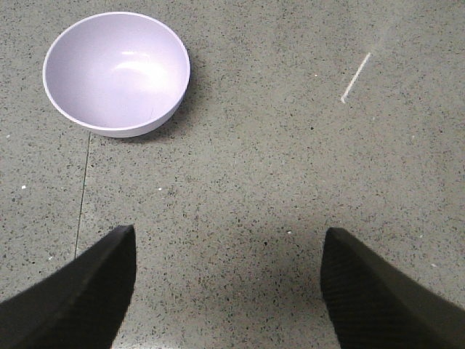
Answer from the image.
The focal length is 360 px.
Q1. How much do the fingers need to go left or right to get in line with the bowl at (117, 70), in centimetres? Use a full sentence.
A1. The side offset from the fingertips to the bowl at (117, 70) works out to 12.0 cm to the left.

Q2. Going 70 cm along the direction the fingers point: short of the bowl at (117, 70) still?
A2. No.

